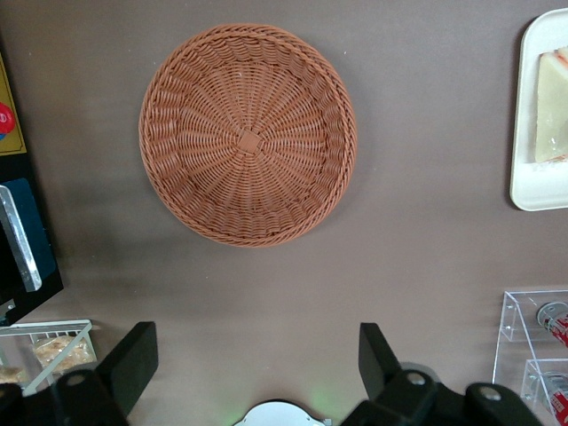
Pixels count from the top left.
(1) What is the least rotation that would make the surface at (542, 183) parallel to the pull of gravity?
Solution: ~89 deg.
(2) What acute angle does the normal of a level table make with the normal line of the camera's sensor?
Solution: ~18 deg.
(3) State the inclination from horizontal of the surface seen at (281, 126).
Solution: ~6 deg.
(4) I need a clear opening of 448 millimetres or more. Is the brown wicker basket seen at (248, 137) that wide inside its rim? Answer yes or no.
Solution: No.
